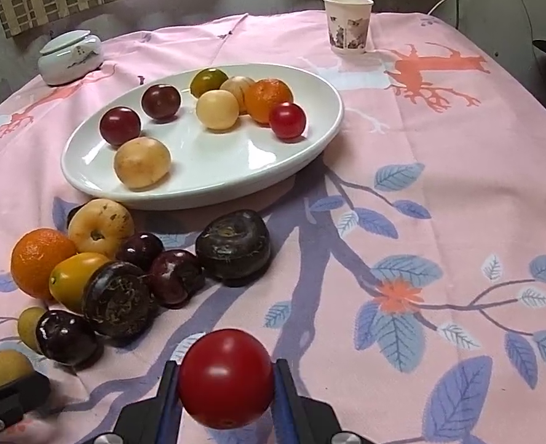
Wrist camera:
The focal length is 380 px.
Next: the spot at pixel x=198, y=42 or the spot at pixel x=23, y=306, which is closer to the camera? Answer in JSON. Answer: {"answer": "spot at pixel x=23, y=306"}
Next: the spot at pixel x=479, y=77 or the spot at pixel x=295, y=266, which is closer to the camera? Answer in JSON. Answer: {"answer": "spot at pixel x=295, y=266"}
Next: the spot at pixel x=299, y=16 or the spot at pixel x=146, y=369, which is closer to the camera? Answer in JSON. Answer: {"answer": "spot at pixel x=146, y=369"}
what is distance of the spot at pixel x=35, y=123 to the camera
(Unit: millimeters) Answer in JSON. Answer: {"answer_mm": 475}
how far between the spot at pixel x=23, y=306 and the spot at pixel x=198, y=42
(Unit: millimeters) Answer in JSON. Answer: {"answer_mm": 570}
